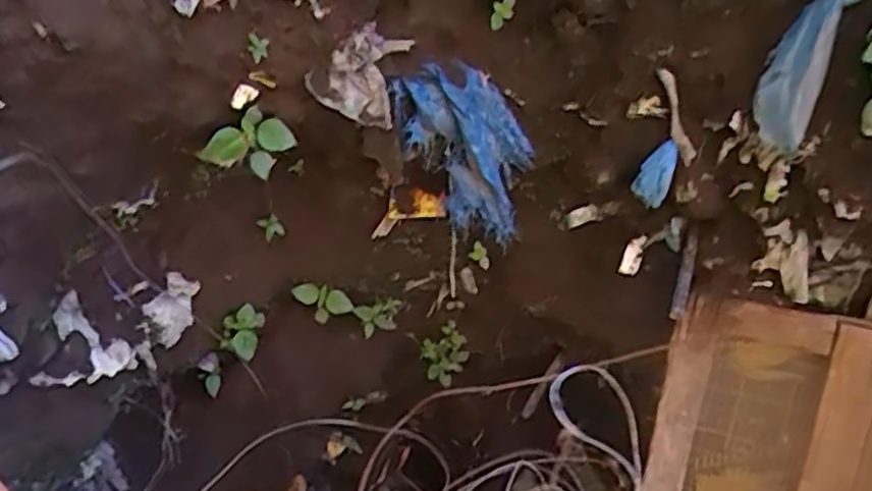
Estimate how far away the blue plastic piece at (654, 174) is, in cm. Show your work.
Edges: (673, 140), (643, 202)
Actual span ≈ 7.5 cm
Span in pixels = √((673 − 643)² + (202 − 140)²) = 69 px
Focal length ≈ 730 px
Depth = focal length × actual span ÷ span in pixels = 730 × 7.5 ÷ 69 = 79.3 cm
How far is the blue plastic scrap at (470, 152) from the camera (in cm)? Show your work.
Edges: (407, 75), (507, 242)
Actual span ≈ 23.7 cm
Span in pixels = √((507 − 407)² + (242 − 75)²) = 195 px
Depth = focal length × actual span ÷ span in pixels = 730 × 23.7 ÷ 195 = 88.7 cm
